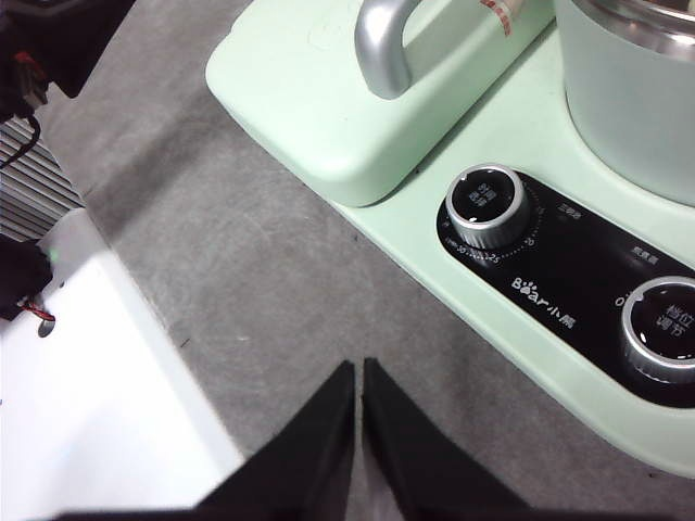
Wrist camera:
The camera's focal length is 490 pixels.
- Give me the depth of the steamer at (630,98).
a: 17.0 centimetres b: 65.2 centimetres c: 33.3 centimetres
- a
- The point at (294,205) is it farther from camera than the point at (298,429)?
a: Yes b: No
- a
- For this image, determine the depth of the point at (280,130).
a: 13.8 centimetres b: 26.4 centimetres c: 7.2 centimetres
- b
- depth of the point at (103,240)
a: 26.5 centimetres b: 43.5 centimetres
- b
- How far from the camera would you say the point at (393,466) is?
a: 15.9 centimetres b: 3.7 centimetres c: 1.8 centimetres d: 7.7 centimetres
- d
